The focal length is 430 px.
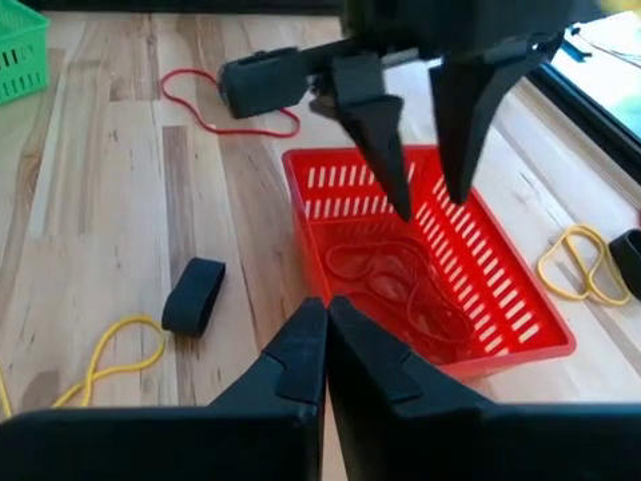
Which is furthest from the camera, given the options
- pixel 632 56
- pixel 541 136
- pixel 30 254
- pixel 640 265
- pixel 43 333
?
pixel 632 56

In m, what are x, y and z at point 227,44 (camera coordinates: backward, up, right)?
(-0.462, 0.211, -0.101)

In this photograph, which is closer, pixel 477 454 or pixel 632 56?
pixel 477 454

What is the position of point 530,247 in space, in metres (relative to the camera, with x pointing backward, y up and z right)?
(-0.329, -0.006, 0.154)

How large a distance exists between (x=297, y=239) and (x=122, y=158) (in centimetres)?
15.1

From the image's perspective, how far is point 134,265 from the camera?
260mm

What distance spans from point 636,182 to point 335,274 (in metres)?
0.309

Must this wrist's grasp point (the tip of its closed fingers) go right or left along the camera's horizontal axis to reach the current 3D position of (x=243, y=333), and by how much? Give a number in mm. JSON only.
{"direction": "left", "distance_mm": 46}

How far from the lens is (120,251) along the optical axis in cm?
26.5

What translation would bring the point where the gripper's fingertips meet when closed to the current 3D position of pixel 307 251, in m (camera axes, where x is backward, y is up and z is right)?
(-0.122, 0.013, -0.010)

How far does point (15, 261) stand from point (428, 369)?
10.58 inches

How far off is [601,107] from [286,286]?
38.4 centimetres

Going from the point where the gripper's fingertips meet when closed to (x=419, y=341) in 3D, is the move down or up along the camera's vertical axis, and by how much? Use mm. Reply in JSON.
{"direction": "down", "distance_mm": 39}

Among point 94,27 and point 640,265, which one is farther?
point 94,27

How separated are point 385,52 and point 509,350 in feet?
0.545

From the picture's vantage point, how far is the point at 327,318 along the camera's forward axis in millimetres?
89

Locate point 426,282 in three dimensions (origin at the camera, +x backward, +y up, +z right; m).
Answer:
(-0.286, -0.027, 0.068)

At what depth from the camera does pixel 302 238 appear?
23.7 cm

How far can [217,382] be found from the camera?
0.730ft

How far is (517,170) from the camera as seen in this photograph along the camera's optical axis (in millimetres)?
392

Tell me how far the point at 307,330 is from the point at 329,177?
0.211m

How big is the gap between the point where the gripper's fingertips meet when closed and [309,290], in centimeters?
16.2

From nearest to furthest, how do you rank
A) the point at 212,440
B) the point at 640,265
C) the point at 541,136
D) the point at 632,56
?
the point at 212,440
the point at 640,265
the point at 541,136
the point at 632,56

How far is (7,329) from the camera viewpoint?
22.0 centimetres

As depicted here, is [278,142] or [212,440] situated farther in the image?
[278,142]

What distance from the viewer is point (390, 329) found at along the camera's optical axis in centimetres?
25.9

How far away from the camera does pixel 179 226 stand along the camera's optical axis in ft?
0.940
